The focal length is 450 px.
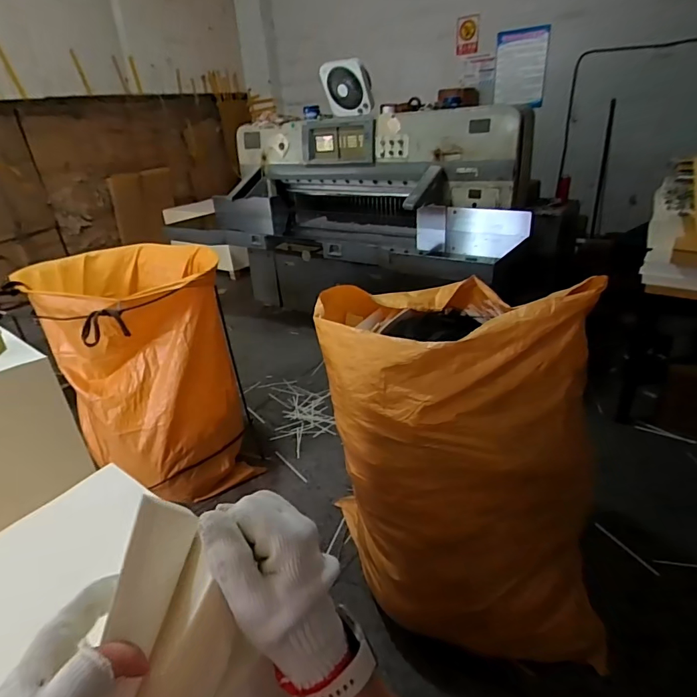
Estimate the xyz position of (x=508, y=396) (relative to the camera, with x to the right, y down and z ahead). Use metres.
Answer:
(0.422, 0.127, 1.199)

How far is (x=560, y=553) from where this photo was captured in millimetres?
1324

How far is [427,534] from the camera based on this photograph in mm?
1297

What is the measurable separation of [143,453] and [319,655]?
1699 mm

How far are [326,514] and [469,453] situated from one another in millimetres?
985

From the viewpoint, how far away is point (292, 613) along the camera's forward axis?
276mm

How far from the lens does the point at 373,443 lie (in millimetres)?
1268

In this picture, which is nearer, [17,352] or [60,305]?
[17,352]

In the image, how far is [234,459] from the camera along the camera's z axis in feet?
6.749

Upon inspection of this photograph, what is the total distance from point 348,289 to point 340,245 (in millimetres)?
1142

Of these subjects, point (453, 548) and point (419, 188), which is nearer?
point (453, 548)

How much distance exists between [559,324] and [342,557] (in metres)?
1.225

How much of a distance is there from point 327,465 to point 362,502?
2.613 feet

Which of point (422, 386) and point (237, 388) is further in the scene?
point (237, 388)

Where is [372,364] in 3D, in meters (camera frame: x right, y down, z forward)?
(0.065, 0.043, 1.203)

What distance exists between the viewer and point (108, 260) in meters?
2.093

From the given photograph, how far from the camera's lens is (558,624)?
137.4 cm

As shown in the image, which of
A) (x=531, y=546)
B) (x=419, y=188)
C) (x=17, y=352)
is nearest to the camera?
(x=17, y=352)

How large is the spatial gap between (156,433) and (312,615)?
166.8cm

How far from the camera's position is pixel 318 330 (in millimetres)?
1381

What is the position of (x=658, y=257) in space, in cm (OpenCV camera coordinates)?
(162.0, -47.4, 236.8)

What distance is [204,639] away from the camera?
0.276m

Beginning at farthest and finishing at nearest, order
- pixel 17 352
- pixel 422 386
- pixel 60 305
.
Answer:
pixel 60 305
pixel 422 386
pixel 17 352
